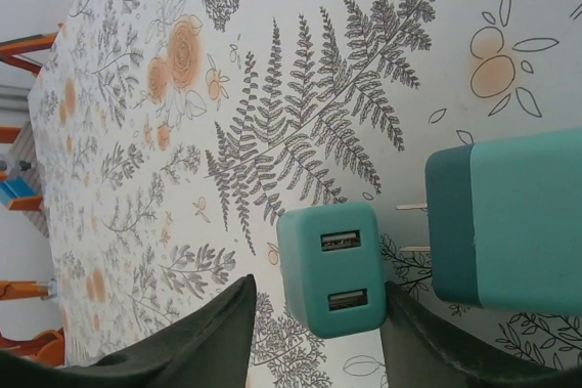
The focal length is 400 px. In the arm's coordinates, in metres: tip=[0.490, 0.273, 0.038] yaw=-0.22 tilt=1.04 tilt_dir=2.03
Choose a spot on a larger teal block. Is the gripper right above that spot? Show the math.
Larger teal block: pixel (549, 223)
Spot straight below the gripper: (316, 288)
Gap right in the picture ≈ 0.078 m
Gap up in the picture ≈ 0.030 m
Picture right, in the arm's axes = (cos(yaw), sin(yaw)) = (cos(-0.22), sin(-0.22)) = (0.976, -0.218)
Picture up, in the arm's axes = (-sin(yaw), cos(yaw)) = (0.218, 0.976)
Move = gap right · picture right + gap up · picture up = 0.078 · (0.976, -0.218) + 0.030 · (0.218, 0.976) = (0.083, 0.012) m
New position = tip + move = (0.490, 0.273) + (0.083, 0.012) = (0.573, 0.285) m
Length of the move = √(0.083² + 0.012²) = 0.084 m
Lined up (within 0.02 m)? 0.084 ≥ 0.02, so no
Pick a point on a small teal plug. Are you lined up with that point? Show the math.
Small teal plug: pixel (331, 270)
Spot straight below the gripper: (316, 288)
Gap right in the picture ≈ 0.022 m
Gap up in the picture ≈ 0.012 m
Picture right, in the arm's axes = (cos(yaw), sin(yaw)) = (cos(-0.22), sin(-0.22)) = (0.976, -0.218)
Picture up, in the arm's axes = (-sin(yaw), cos(yaw)) = (0.218, 0.976)
Move = gap right · picture right + gap up · picture up = 0.022 · (0.976, -0.218) + 0.012 · (0.218, 0.976) = (0.024, 0.007) m
New position = tip + move = (0.490, 0.273) + (0.024, 0.007) = (0.514, 0.280) m
Length of the move = √(0.024² + 0.007²) = 0.025 m
Lined up (within 0.02 m)? 0.025 ≥ 0.02, so no
